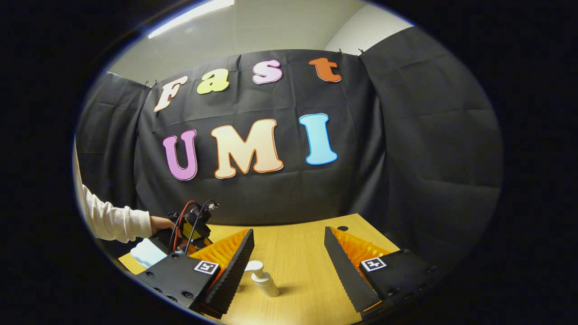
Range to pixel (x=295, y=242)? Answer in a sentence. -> In camera coordinates, pixel (x=295, y=242) has a depth of 0.576 m.
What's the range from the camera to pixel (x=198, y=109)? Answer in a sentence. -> The camera sees pixel (x=198, y=109) at a depth of 0.679 m.
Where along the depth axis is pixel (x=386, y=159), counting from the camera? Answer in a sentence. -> The range from the camera to pixel (x=386, y=159) is 0.765 m.
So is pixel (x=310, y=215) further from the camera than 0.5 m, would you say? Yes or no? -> Yes
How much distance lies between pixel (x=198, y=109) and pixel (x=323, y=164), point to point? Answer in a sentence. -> Measured point to point, pixel (x=198, y=109) and pixel (x=323, y=164) are 0.827 m apart.
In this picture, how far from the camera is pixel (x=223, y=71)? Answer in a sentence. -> Pixel (x=223, y=71) sits 0.689 m from the camera.
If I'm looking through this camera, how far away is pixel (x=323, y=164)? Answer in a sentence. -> The estimated depth of pixel (x=323, y=164) from the camera is 0.738 m.
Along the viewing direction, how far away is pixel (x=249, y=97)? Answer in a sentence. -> Pixel (x=249, y=97) is at a depth of 0.741 m.
